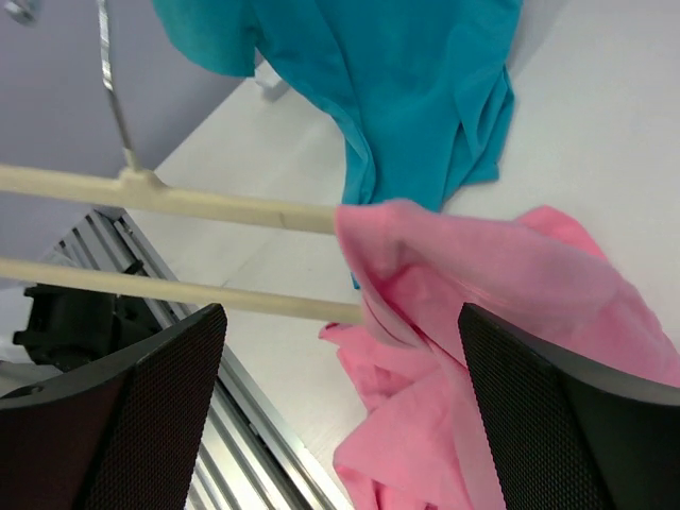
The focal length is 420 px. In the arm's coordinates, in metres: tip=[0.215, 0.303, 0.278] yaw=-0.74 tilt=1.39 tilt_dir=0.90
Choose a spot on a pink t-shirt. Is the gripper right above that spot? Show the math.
Pink t-shirt: pixel (534, 270)
Where the gripper would land: (438, 405)
Error right in the picture ~ 0.071 m
Error up in the picture ~ 0.019 m
Picture right, in the arm's axes = (cos(yaw), sin(yaw)) = (cos(-0.74), sin(-0.74)) = (0.738, -0.674)
Picture up, in the arm's axes = (-sin(yaw), cos(yaw)) = (0.674, 0.738)
Move = error right * picture right + error up * picture up = 0.071 * (0.738, -0.674) + 0.019 * (0.674, 0.738) = (0.065, -0.034) m
New position = tip + move = (0.215, 0.303) + (0.065, -0.034) = (0.280, 0.269) m
Distance to move = sqrt(0.065**2 + (-0.034)**2) = 0.073 m
Lined up (within 0.02 m)? 0.073 >= 0.02, so no
